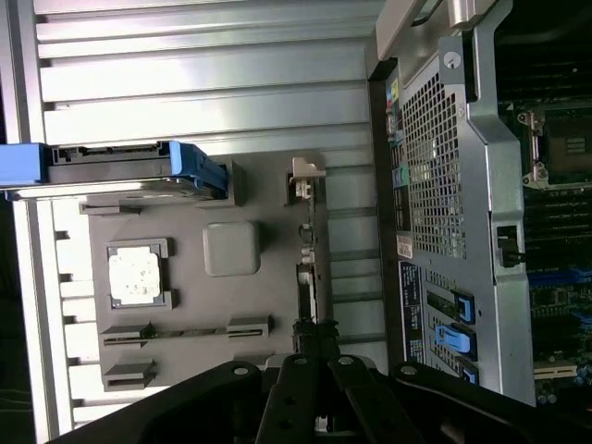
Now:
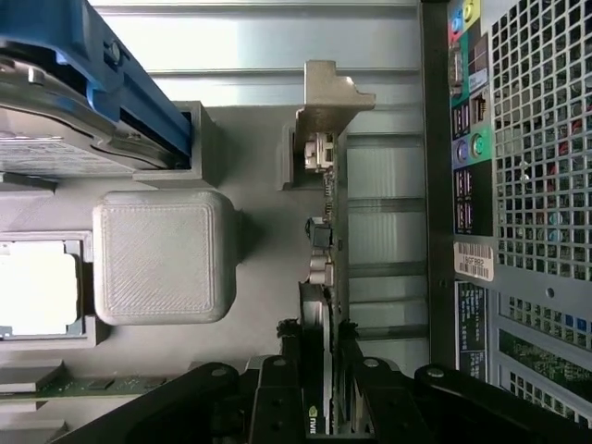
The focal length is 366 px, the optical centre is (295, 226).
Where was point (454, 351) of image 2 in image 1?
[400, 306]
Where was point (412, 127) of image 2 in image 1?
[368, 159]
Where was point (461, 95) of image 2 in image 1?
[394, 142]
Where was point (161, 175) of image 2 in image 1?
[210, 203]
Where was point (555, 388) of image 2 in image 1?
[447, 319]
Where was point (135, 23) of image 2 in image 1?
[181, 105]
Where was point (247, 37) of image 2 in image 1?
[255, 108]
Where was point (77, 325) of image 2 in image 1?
[159, 297]
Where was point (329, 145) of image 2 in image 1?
[308, 186]
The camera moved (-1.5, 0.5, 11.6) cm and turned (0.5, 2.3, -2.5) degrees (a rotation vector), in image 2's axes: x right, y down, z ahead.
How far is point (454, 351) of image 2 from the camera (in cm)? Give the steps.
Match in image 1: (400, 306)
Lens distortion: small
Without the rotation = (400, 306) rotated by (-0.5, -2.3, 2.5) degrees = (381, 313)
Parallax in x = 381 − 454 = -73 px
Pixels from centre = 381 − 295 = 86 px
Depth = (focal length × move right − pixels from centre × move ahead) / parallax = (366 × (-1.5) − 86 × 11.6) / (-73) = (-549 − 997.6) / (-73) = -1546.6 / (-73) = 21.2 cm
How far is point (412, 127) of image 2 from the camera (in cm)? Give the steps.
Match in image 1: (368, 159)
Lens distortion: small
Without the rotation = (368, 159) rotated by (-0.5, -2.3, 2.5) degrees = (355, 166)
Parallax in x = 355 − 412 = -57 px
Pixels from centre = 355 − 295 = 60 px
Depth = (focal length × move right − pixels from centre × move ahead) / parallax = (366 × (-1.5) − 60 × 11.6) / (-57) = (-549 − 696) / (-57) = -1245 / (-57) = 21.8 cm
